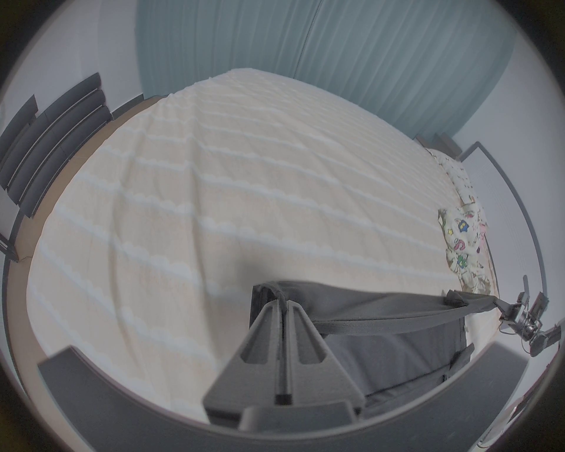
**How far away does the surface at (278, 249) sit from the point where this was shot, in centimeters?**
19.5 cm

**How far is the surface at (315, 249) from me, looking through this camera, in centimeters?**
20.9 cm

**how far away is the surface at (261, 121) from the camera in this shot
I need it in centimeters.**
33.6 cm

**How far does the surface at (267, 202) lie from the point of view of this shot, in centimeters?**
22.4 cm

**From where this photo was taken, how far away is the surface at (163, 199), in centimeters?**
18.1 cm

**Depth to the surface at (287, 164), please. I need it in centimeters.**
27.5 cm

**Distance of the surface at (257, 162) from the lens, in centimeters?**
25.9 cm

